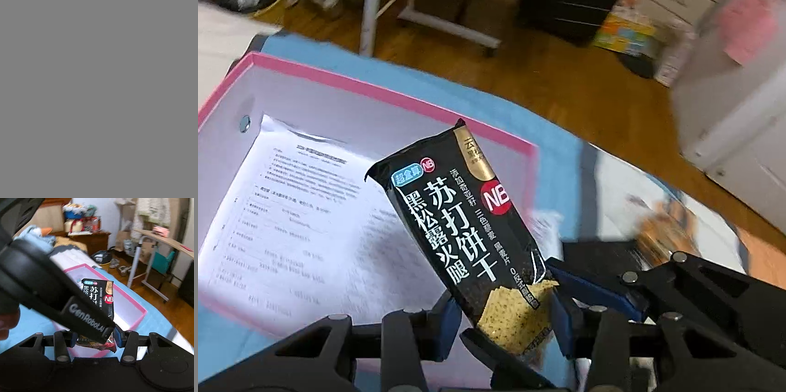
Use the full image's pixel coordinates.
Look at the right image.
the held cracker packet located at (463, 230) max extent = 10.6 centimeters.
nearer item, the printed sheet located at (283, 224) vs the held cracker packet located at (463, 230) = The held cracker packet.
